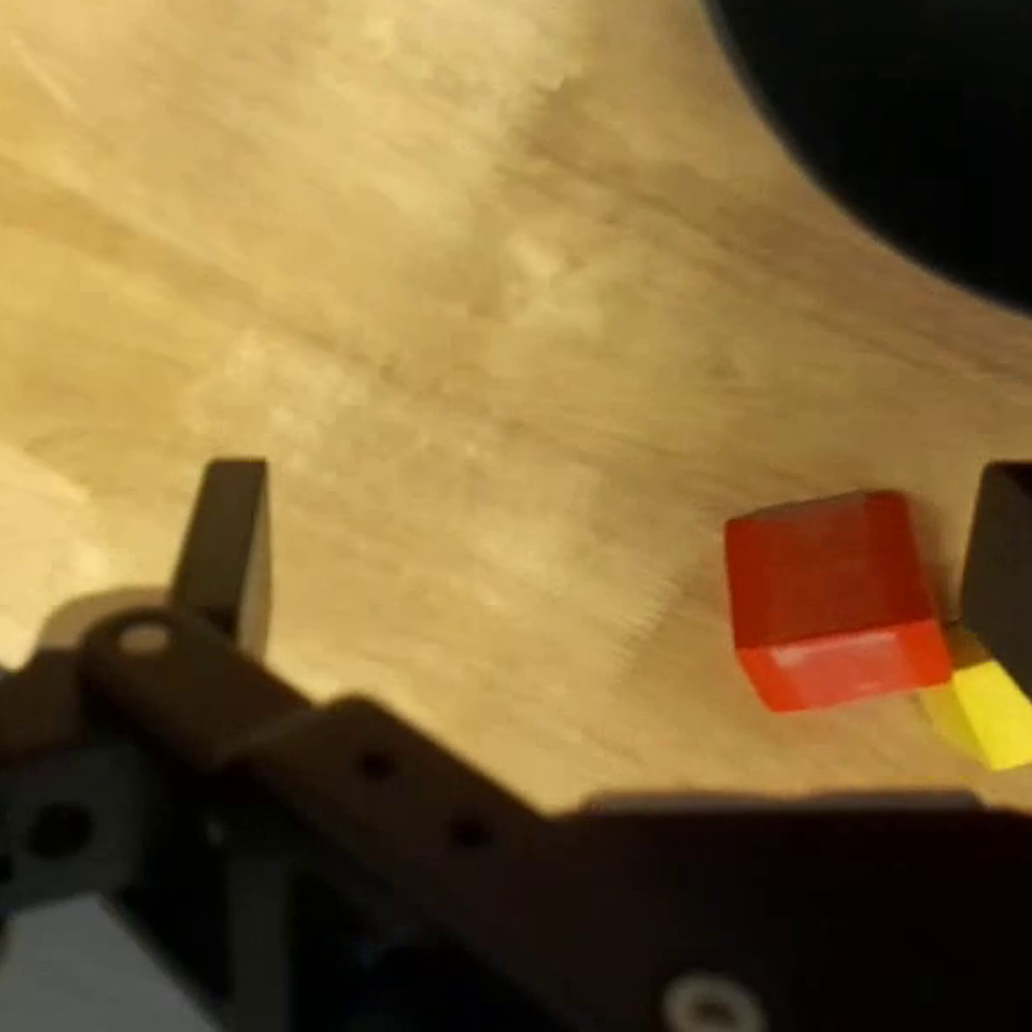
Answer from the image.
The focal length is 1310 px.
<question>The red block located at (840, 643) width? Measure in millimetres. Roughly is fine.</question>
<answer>~40 mm</answer>
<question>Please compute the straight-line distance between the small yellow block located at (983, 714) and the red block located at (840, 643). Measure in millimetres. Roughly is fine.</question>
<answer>~40 mm</answer>
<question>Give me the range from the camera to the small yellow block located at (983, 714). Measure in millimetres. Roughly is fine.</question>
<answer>~280 mm</answer>
